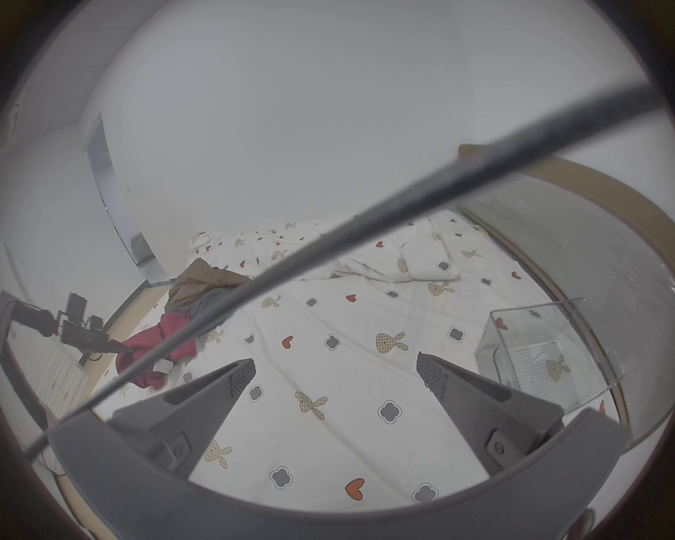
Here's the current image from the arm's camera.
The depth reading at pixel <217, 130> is 87.1cm.
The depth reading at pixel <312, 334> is 52.3cm.
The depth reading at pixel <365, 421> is 30.7cm.
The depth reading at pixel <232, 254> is 102.5cm.
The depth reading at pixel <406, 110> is 78.6cm.
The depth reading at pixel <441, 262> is 57.7cm.
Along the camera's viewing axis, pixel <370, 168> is 99.5cm out.
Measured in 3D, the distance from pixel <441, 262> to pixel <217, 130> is 147.8cm.
